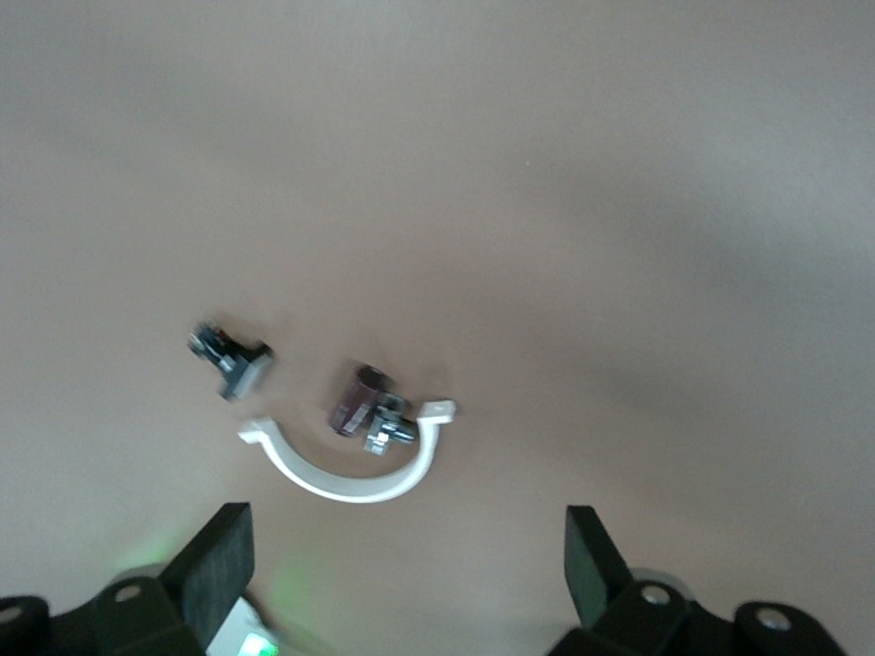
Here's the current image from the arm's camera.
Query: Is the curved white clip near <353, 491> leftward or rightward of the gripper?
Result: left
Query: What's the along-axis gap between the gripper tips and the curved white clip near <353, 491>? (in inches) No need to be exact. Just the number.
Result: 13
